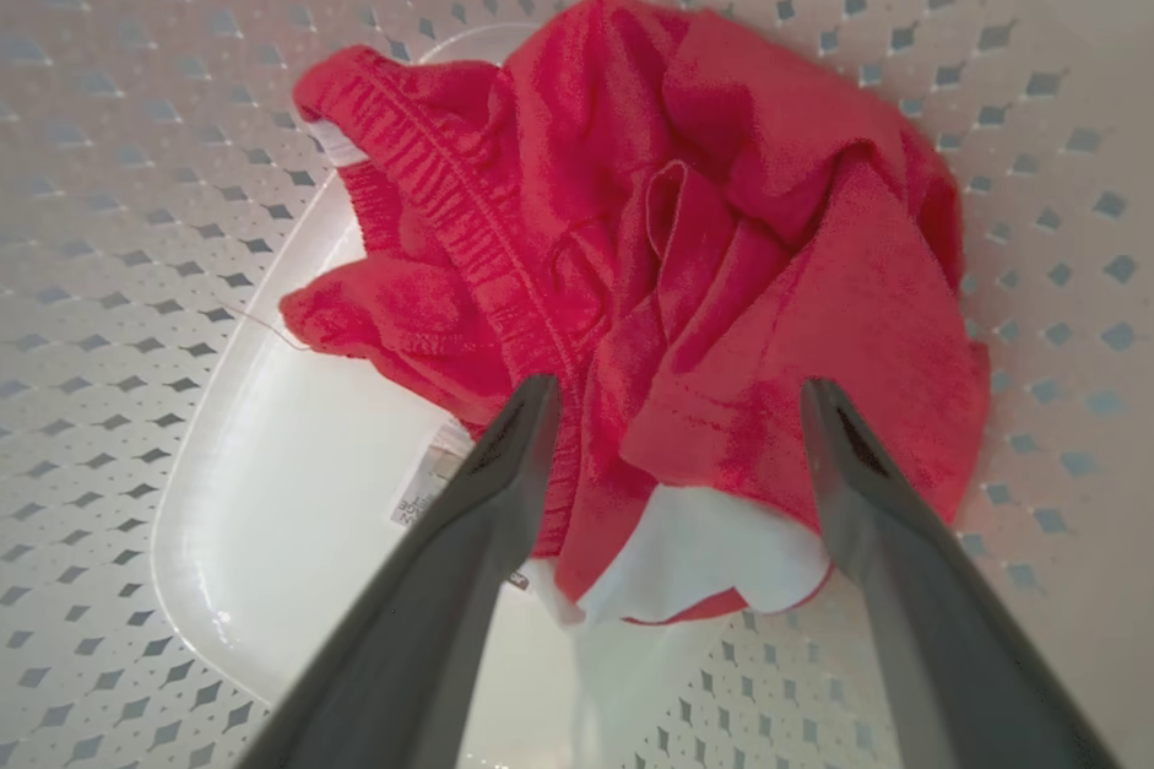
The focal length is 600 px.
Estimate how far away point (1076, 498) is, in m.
0.120
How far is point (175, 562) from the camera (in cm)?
18.9
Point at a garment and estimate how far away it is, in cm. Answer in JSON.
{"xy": [711, 223], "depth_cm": 14.8}
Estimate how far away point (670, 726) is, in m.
0.193
